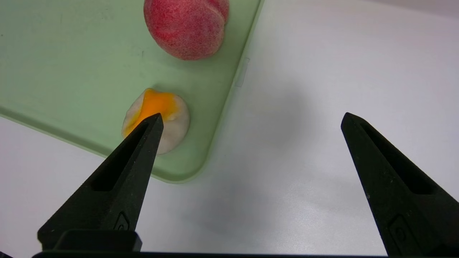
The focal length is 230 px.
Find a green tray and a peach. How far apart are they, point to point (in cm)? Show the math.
Green tray: pixel (83, 58), depth: about 25.7 cm
Peach: pixel (185, 22), depth: about 17.5 cm
Difference in the image plane: about 13.0 cm
Depth difference = 25.7 - 17.5 = 8.2 cm
Straight-line distance = sqrt(difference in the image plane^2 + depth difference^2) = sqrt(13.0^2 + 8.2^2) = 15.4 cm
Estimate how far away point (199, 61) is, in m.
0.238
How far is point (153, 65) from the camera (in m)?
0.245
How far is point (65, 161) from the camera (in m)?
0.251
